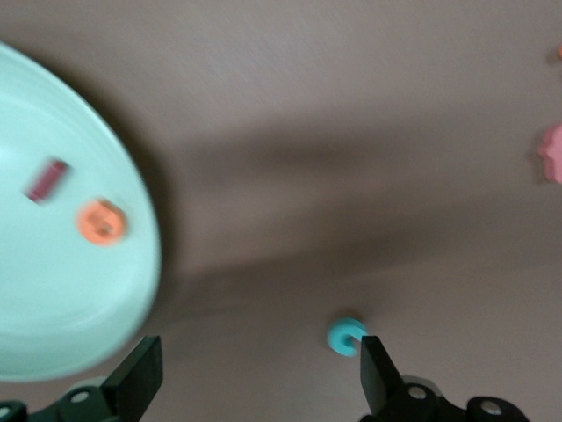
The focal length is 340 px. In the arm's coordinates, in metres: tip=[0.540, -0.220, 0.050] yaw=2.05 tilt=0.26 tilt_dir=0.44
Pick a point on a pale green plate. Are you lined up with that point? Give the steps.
Pale green plate: at (76, 296)
Where the gripper would land: (267, 281)
Gap right in the picture ≈ -0.120 m
Gap up in the picture ≈ -0.003 m
Picture right, in the arm's axes = (cos(yaw), sin(yaw)) = (cos(2.05), sin(2.05)) = (-0.461, 0.887)
Picture up, in the arm's axes = (-sin(yaw), cos(yaw)) = (-0.887, -0.461)
Move = gap right × picture right + gap up × picture up = -0.120 × (-0.461, 0.887) + (-0.003) × (-0.887, -0.461) = (0.058, -0.105) m
Target = tip + move = (0.540, -0.220) + (0.058, -0.105) = (0.598, -0.325) m
Distance to move = √(0.058² + (-0.105)²) = 0.120 m
Lined up (within 0.02 m)? 0.120 ≥ 0.02, so no
